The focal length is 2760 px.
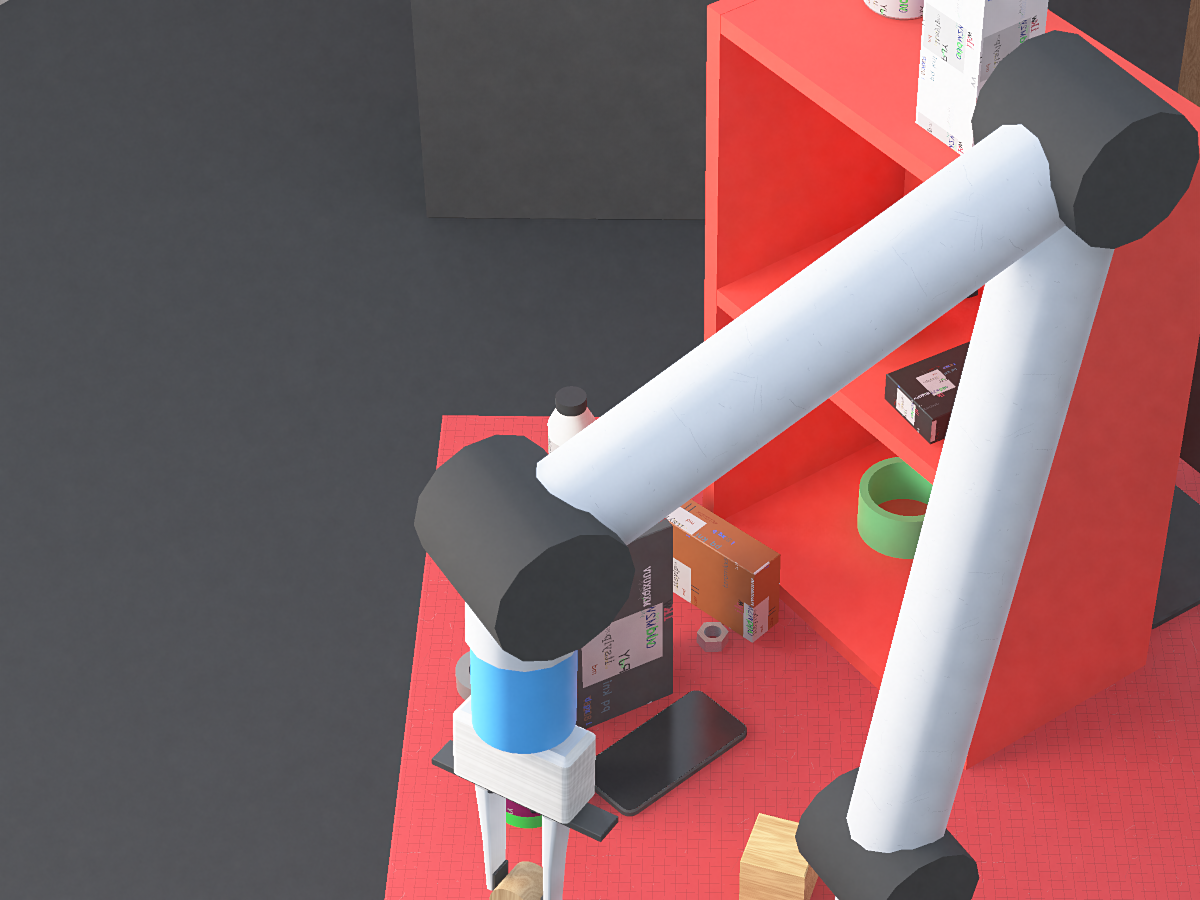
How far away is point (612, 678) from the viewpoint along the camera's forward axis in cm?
246.1

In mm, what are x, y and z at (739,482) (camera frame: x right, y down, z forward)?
(134, 31, 2646)

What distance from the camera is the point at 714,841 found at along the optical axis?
238.7 cm

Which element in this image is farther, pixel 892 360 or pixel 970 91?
pixel 892 360

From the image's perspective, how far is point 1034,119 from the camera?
5.610 ft

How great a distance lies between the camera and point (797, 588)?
2591 mm

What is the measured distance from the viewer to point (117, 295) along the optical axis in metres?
4.243

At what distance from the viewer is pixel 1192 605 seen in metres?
2.582

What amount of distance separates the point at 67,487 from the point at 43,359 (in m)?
0.295

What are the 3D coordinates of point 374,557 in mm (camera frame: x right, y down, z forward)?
(-310, 148, 3800)

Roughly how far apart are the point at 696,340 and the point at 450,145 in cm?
50.5

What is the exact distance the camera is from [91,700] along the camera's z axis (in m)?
3.609

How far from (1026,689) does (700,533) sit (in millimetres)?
334

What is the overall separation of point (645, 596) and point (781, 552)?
0.829ft

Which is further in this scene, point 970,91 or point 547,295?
point 547,295

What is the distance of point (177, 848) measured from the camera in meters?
3.420

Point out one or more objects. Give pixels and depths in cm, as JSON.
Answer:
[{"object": "nut", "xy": [712, 631], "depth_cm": 256.7}, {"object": "block", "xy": [774, 863], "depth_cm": 229.5}]

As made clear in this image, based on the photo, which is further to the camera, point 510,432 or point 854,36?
point 510,432
